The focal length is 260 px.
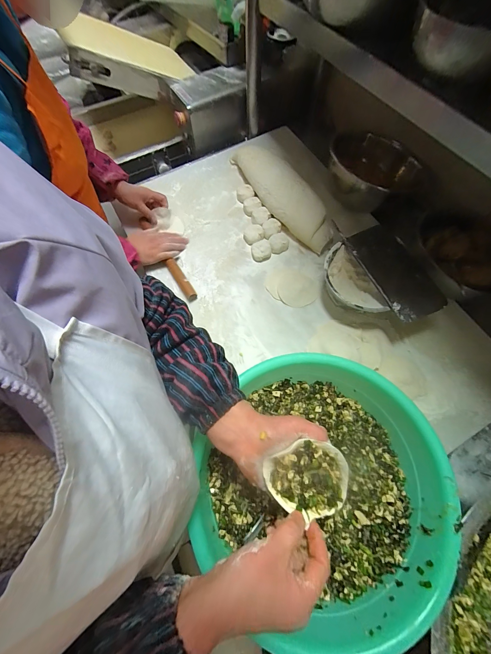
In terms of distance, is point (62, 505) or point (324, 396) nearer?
point (62, 505)

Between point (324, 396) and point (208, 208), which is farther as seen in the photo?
point (208, 208)

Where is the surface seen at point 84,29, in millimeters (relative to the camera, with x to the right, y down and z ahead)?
(-456, -845, 743)

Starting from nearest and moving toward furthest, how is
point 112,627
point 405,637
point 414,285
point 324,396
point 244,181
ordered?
point 112,627
point 405,637
point 324,396
point 414,285
point 244,181

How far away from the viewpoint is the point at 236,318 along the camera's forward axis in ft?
2.063

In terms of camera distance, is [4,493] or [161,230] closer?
[4,493]

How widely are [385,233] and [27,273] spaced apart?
681mm

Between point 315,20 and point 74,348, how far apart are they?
28.80 inches

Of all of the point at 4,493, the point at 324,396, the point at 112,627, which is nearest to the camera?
the point at 4,493

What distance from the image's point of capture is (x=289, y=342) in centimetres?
61.0

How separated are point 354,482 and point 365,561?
0.104 meters

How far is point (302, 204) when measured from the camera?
67.4 centimetres

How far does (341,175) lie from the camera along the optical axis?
67.5cm

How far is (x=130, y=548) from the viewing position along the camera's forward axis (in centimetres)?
16.9

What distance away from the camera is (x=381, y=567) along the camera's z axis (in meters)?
0.374

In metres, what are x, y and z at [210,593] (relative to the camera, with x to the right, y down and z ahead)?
(-0.030, 0.223, 0.219)

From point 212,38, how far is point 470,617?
1.263 m

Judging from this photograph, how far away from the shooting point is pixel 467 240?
0.611m

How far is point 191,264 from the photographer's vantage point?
68.2 cm

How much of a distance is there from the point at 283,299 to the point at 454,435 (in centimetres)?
45.4

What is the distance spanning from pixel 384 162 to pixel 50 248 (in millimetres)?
881

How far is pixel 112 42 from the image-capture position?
0.748 m

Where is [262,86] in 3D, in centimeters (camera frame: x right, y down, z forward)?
(5.4, -77.8, 84.5)
